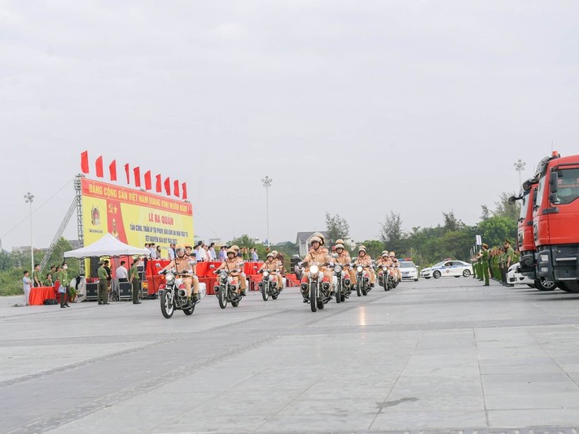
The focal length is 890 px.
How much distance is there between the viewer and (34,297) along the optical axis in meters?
34.8

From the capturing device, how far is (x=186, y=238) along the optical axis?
2202 inches

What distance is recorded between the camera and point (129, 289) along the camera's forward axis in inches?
1455

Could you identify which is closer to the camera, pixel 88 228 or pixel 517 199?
pixel 517 199

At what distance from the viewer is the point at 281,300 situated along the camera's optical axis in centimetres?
2976

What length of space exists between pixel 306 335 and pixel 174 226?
40.7 metres

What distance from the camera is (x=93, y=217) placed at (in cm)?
3917

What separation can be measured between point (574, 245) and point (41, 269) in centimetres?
2256

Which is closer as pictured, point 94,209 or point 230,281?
point 230,281

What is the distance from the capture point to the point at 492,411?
6469 mm

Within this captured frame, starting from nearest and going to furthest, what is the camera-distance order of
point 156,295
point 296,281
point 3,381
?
point 3,381, point 156,295, point 296,281

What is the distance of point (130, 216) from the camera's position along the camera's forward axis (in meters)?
44.6

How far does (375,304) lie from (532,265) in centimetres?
424

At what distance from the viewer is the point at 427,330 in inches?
542

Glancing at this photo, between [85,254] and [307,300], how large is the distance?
15.4m

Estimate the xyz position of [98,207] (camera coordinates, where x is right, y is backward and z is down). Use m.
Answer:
(-8.58, -39.95, -0.44)

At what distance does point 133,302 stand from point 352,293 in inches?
331

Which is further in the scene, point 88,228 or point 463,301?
point 88,228

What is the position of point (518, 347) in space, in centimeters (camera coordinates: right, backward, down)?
(272, -1061, 155)

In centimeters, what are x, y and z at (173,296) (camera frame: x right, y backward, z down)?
(-278, -2136, 192)

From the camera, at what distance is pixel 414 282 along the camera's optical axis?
5054 cm

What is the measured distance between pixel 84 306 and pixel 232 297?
31.0 feet

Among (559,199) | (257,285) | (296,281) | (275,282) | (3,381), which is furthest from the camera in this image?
(296,281)
